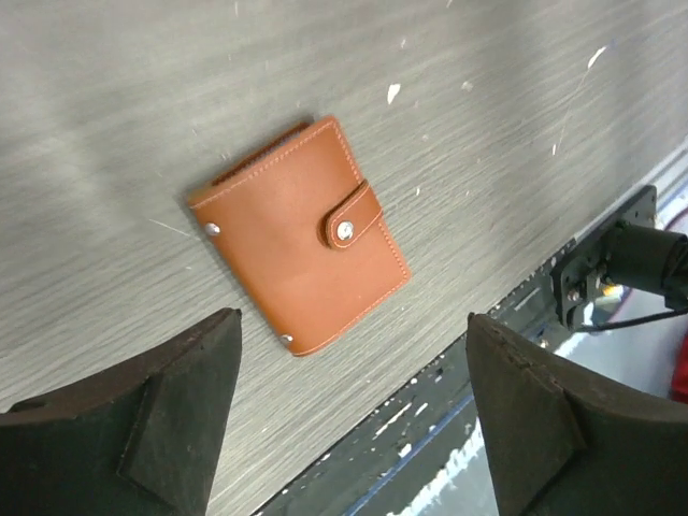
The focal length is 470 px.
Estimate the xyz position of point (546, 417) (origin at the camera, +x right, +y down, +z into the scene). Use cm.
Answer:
(3.7, 2.9, 8.4)

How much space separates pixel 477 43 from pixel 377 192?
0.395 feet

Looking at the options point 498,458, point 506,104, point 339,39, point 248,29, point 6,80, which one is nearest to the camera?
point 498,458

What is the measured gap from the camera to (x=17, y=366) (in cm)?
18.4

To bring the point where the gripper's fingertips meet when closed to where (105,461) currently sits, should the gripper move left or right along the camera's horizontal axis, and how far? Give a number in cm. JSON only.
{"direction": "left", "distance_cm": 3.9}

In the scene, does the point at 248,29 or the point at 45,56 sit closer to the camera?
the point at 45,56

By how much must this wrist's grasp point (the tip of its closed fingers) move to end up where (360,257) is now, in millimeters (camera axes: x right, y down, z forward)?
(6, -19, 100)

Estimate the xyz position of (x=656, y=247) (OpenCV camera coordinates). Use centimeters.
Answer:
(29.3, -1.0, 42.2)

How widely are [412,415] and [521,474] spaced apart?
0.26 metres

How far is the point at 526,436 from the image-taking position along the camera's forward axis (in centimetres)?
9.4

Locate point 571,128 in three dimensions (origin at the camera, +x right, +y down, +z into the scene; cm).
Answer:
(19.2, -10.9, 38.5)

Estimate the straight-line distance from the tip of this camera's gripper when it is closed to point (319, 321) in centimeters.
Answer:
10.0

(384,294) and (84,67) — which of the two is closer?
(84,67)

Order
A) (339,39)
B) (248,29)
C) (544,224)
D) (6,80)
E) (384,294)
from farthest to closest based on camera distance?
(544,224)
(384,294)
(339,39)
(248,29)
(6,80)

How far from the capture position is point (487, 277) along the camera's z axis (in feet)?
1.19

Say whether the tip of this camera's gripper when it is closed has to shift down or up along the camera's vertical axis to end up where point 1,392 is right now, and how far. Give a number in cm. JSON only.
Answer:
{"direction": "down", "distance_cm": 3.4}

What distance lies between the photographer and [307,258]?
23.3cm

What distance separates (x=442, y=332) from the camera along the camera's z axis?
1.129ft

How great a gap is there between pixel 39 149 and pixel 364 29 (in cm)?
16.2

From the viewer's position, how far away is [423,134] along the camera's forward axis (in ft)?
0.93

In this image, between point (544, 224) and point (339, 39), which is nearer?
point (339, 39)

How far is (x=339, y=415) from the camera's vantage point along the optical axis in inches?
11.76

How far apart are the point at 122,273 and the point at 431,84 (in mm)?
201

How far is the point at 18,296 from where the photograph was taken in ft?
0.59

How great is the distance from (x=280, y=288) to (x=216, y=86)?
0.317 feet

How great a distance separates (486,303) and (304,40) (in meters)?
0.24

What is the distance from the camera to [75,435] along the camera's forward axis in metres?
0.06
